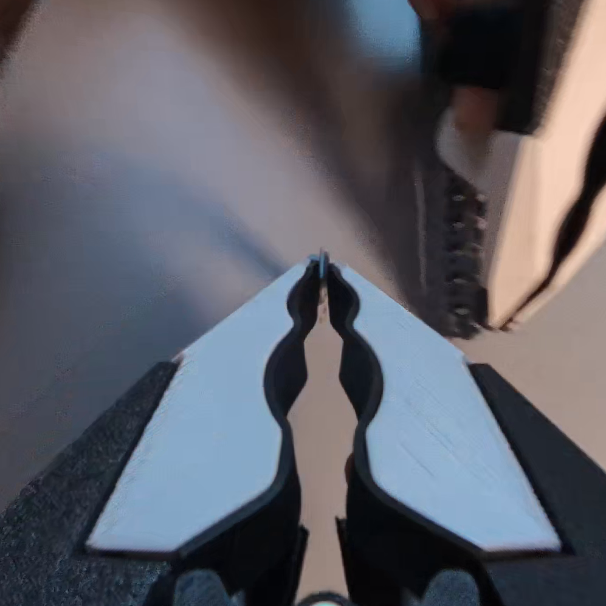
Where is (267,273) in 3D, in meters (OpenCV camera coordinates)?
(-0.013, -0.011, 0.192)

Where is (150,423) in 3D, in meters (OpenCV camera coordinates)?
(-0.025, 0.020, 0.083)

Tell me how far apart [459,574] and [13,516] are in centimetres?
6.0

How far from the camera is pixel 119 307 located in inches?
7.05

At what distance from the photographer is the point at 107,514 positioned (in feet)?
0.224

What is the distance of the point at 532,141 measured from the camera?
128mm

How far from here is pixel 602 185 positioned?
5.76 inches

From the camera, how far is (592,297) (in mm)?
208

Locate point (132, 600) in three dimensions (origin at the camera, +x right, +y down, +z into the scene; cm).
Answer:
(-2.0, 3.5, 5.8)

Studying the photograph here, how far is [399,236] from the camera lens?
0.206 meters

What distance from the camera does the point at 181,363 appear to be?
9.7cm

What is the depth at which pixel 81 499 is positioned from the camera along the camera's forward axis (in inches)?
2.78

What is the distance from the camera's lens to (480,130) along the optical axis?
155 millimetres
